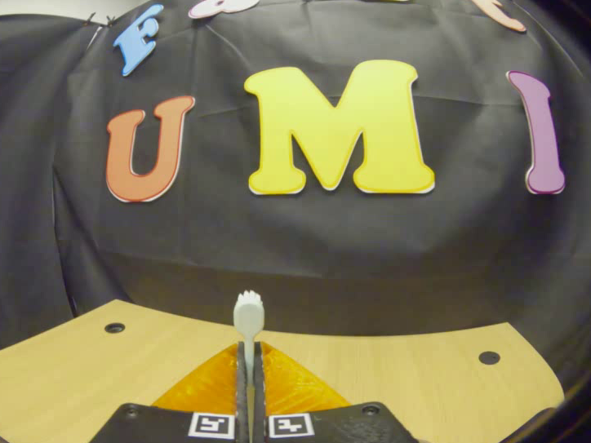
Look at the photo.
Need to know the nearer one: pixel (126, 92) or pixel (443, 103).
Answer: pixel (443, 103)
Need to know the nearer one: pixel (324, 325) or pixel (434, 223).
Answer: pixel (434, 223)
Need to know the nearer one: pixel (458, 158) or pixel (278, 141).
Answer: pixel (458, 158)
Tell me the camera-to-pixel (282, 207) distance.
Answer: 0.515 metres
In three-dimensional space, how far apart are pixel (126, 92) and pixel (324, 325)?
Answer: 0.963 metres
